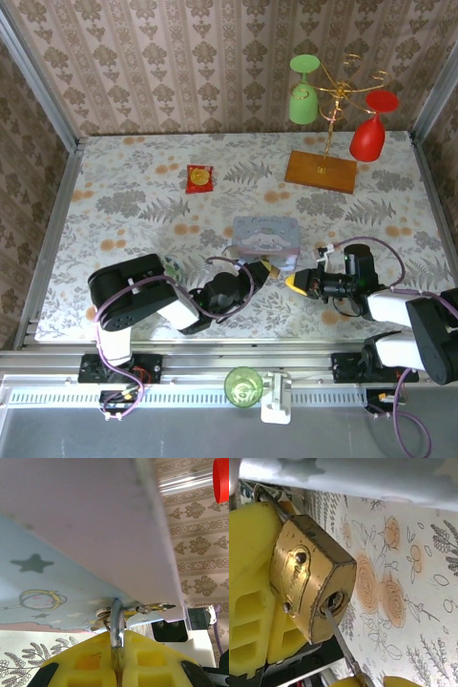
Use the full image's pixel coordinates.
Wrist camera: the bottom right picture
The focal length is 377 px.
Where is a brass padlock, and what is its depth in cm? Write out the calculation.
Location: (308, 575)
Endpoints: (313, 521), (313, 643)
Apparent size = 643 - 521 = 122 px
Real size ≈ 3.6 cm
Distance = focal length * real size / apparent size = 377 * 3.6 / 122 = 11.1 cm
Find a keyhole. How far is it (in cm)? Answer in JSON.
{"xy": [333, 602], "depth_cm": 10.8}
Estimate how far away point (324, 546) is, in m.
0.104
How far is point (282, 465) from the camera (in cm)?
4.8
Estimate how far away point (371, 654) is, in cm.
25.4
